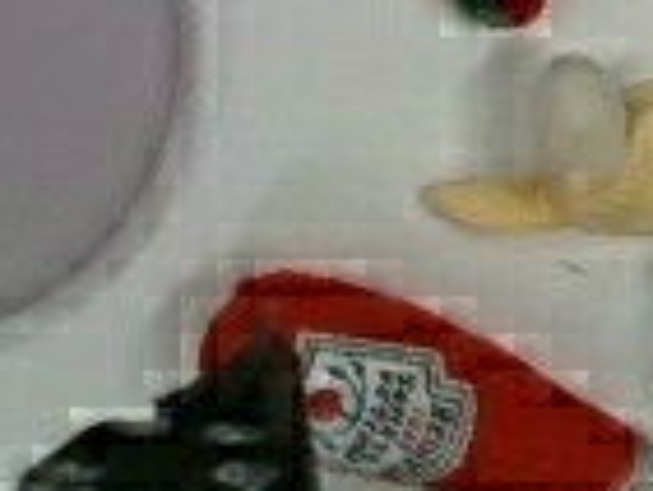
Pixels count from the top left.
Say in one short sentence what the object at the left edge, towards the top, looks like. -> It is a round, pale purple-grey object that looks like part of a plate.
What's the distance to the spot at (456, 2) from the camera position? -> The depth is 58.6 cm.
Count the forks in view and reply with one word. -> Zero
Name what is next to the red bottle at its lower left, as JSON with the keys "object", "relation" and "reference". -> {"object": "shiny black object", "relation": "next to", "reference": "red bottle"}
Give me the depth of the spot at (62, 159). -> Around 56.9 cm.
